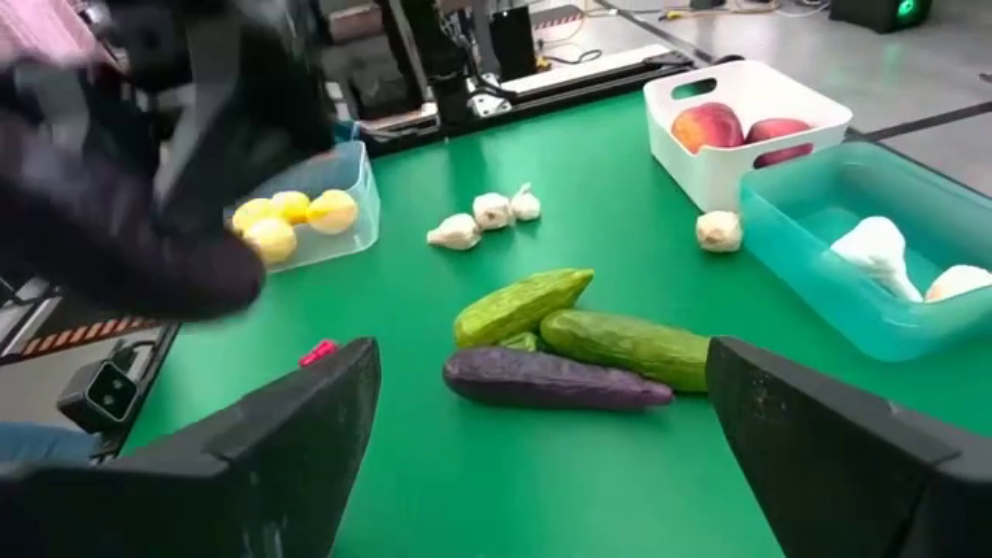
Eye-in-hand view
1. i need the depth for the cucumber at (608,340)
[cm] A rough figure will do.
about 39 centimetres
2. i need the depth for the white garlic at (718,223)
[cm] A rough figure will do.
about 48 centimetres
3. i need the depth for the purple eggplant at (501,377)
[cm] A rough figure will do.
about 38 centimetres
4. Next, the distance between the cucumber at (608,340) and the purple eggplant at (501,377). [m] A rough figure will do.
about 0.09 metres
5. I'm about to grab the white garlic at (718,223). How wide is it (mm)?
about 40 millimetres
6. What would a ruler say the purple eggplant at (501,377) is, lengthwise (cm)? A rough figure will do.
about 17 centimetres
